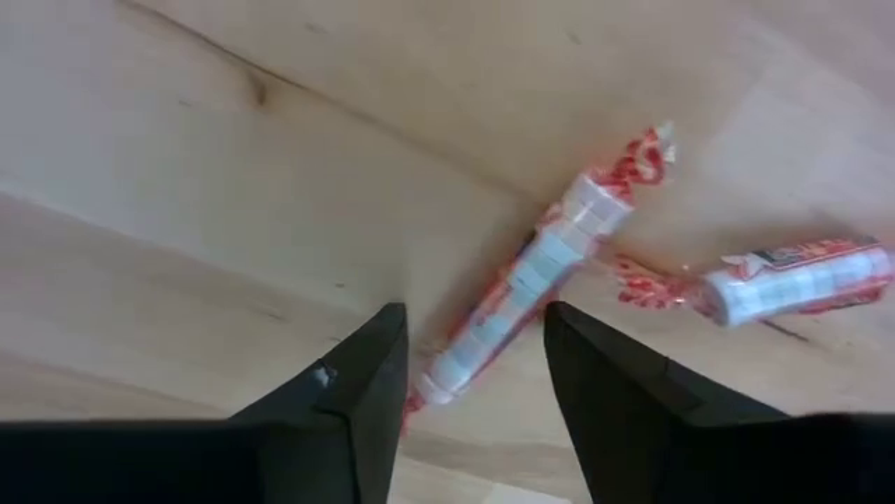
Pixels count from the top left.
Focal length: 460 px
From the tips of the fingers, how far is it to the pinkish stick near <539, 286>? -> 2.0 centimeters in a straight line.
